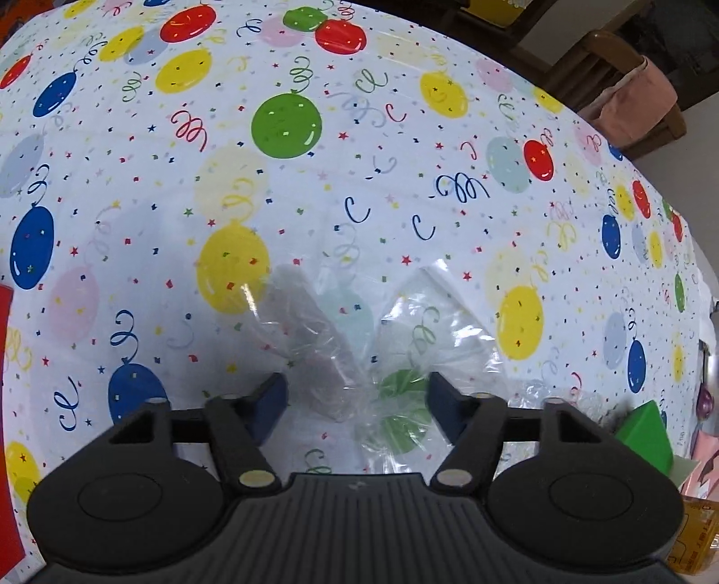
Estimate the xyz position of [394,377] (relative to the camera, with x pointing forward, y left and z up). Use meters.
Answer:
(0.175, -0.021, -0.041)

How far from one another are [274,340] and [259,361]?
1.3 cm

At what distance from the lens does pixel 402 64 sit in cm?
20.9

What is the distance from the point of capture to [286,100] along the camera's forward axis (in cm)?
18.1

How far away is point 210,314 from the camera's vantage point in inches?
6.15

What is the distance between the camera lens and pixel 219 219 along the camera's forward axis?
16.3 cm

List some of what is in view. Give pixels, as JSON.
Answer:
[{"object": "crumpled clear plastic bag", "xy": [330, 374]}]

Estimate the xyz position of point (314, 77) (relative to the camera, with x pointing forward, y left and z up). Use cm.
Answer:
(18.9, 2.8, 14.9)

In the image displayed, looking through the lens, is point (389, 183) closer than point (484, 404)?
No

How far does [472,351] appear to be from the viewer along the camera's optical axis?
0.189m

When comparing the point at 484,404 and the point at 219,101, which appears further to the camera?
the point at 219,101

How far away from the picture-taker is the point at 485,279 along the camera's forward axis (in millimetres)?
198

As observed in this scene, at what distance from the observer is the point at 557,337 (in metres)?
0.210

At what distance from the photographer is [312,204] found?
177mm

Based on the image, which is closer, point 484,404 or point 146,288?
point 484,404

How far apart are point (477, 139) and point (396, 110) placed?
6.4 centimetres

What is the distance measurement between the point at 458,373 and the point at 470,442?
121 millimetres

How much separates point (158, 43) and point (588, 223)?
0.381 metres
